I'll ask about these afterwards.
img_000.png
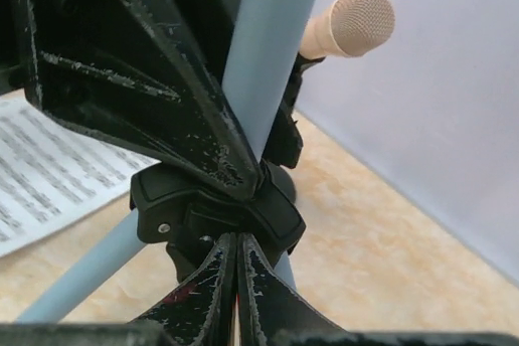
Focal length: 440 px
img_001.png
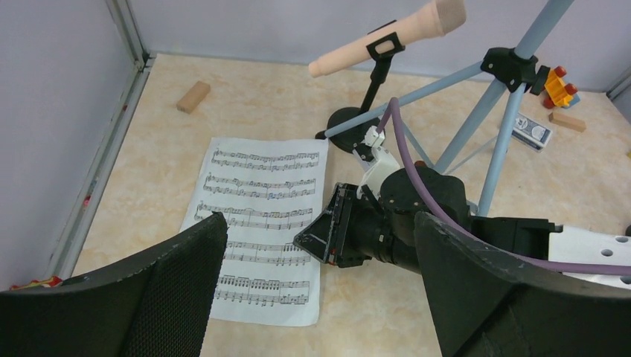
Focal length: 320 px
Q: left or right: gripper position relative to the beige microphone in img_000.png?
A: left
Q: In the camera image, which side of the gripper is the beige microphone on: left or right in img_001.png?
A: right
